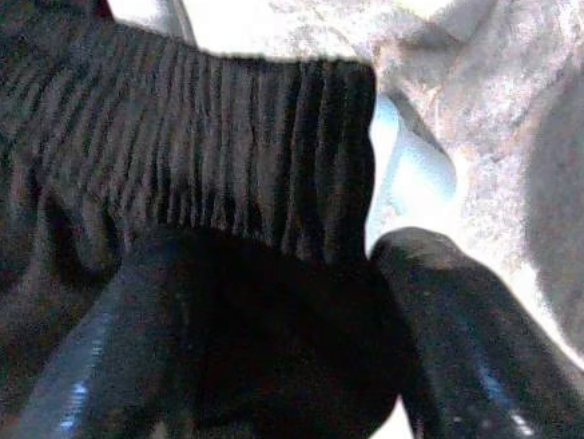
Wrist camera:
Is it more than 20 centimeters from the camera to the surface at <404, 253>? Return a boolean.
false
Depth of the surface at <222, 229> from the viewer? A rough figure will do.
9 centimeters
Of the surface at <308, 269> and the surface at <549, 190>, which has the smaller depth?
the surface at <308, 269>
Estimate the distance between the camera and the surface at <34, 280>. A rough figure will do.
10 centimeters
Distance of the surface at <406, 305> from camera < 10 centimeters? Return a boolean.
true
